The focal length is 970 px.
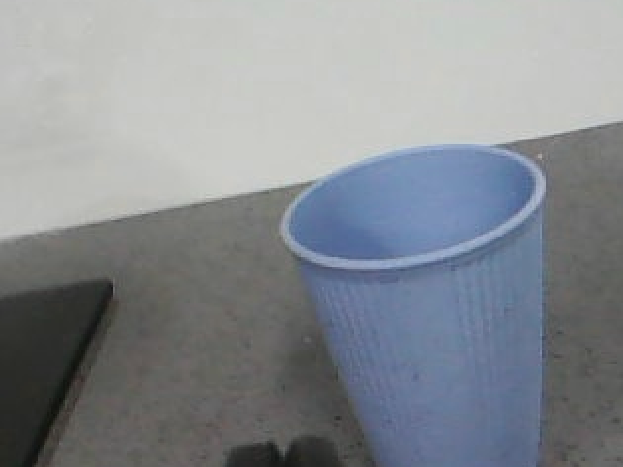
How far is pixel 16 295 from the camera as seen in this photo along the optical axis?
528mm

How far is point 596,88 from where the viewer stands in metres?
0.571

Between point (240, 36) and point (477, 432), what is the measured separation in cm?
33.2

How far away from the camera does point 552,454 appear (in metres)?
0.339

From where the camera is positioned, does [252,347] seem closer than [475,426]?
No

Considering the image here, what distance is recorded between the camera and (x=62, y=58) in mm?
574

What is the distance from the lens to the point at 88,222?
62.1 cm

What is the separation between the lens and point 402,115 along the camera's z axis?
583 mm

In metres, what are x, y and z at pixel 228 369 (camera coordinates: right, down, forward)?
(-0.038, 0.061, 0.435)

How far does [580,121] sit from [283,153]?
0.582 feet

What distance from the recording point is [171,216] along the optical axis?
0.599m

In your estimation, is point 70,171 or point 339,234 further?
point 70,171

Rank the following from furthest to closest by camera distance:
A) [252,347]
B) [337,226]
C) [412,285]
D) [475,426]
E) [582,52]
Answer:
[582,52]
[252,347]
[337,226]
[475,426]
[412,285]

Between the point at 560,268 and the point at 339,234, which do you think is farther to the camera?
the point at 560,268

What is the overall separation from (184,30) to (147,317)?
0.578 feet

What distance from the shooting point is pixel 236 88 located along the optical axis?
0.579 metres

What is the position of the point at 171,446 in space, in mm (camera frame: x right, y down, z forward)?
(-57, 87, 392)

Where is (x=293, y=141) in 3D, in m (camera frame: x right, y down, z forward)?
(-0.011, -0.056, 0.592)

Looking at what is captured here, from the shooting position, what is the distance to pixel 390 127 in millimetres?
587

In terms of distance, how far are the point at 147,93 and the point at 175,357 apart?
194mm

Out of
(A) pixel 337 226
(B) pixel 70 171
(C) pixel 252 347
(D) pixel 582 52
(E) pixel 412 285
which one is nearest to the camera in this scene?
(E) pixel 412 285

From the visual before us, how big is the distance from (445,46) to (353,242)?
0.852ft

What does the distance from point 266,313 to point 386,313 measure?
0.664ft
